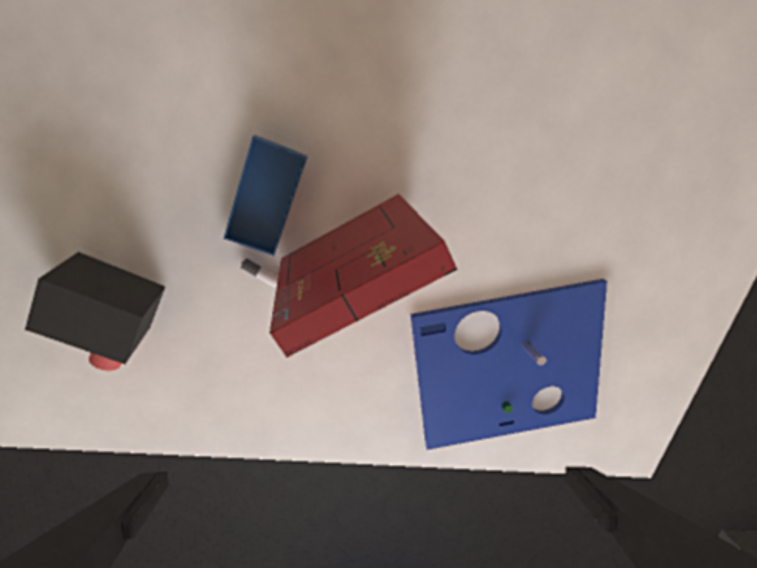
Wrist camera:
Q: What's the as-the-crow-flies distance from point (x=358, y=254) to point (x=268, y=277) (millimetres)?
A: 122 millimeters
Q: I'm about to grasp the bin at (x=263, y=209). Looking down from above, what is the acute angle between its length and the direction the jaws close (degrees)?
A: 68 degrees
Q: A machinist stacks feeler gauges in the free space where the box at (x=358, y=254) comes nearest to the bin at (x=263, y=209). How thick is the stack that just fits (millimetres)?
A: 8 millimeters
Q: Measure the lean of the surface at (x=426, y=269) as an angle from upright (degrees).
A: 90 degrees
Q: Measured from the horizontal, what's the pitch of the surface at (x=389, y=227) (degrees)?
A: 90 degrees
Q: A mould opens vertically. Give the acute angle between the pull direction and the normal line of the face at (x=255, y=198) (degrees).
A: 0 degrees
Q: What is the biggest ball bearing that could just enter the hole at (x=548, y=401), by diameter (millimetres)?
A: 36 millimeters
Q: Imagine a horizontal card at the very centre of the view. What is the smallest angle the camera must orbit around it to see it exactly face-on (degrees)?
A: 22 degrees
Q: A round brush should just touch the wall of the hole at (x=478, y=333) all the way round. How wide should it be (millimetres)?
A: 48 millimeters
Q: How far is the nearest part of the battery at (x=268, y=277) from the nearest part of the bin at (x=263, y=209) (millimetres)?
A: 14 millimeters
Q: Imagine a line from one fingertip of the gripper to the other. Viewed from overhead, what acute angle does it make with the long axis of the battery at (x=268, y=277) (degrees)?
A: 35 degrees
